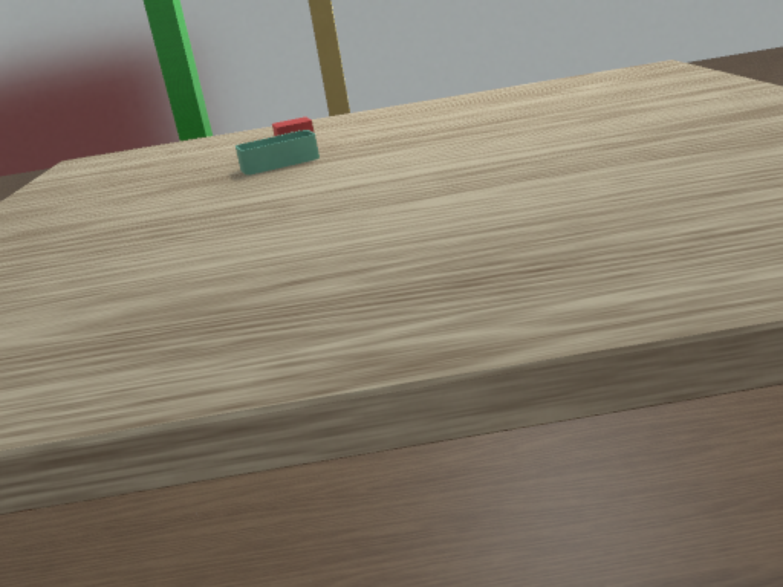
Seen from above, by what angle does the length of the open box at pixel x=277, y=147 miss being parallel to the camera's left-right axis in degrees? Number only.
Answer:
21
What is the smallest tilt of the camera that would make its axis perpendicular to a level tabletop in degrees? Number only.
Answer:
67
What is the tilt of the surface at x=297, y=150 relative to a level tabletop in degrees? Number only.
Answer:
90
